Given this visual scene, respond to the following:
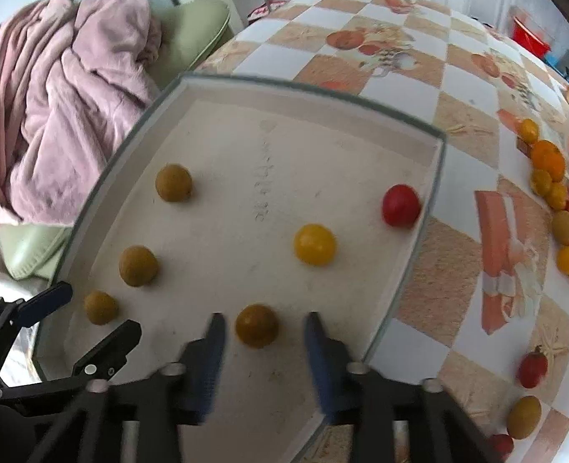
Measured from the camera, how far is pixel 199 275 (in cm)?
14.6

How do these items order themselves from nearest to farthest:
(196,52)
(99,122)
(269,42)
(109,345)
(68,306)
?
(109,345) < (68,306) < (269,42) < (99,122) < (196,52)

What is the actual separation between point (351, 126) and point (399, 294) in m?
0.111

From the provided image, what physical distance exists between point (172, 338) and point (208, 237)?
0.221 ft

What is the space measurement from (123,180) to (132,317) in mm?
109

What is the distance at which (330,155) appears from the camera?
0.159 meters

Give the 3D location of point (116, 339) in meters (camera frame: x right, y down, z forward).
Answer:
(-0.093, 0.058, 0.110)

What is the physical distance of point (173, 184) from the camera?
0.150 meters

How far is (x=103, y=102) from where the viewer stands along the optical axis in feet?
1.153

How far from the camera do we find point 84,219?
153 millimetres

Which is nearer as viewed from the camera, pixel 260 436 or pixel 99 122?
pixel 260 436

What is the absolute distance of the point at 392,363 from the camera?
11.5 cm

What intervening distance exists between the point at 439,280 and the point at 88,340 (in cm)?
25.4

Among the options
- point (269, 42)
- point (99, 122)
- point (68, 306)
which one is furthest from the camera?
point (99, 122)

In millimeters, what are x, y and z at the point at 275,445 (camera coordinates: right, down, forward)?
(-2, 118, 106)

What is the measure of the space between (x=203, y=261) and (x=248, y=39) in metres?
0.264

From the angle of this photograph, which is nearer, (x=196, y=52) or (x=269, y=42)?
(x=269, y=42)

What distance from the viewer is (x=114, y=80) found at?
33.8 cm

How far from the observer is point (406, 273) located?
10.1 centimetres

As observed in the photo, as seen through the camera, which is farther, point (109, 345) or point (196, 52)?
point (196, 52)

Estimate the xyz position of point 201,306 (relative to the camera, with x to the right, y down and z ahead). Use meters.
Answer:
(-0.048, 0.043, 0.140)

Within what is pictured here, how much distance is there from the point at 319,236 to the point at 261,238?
0.037 m

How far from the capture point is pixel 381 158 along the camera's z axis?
0.501ft
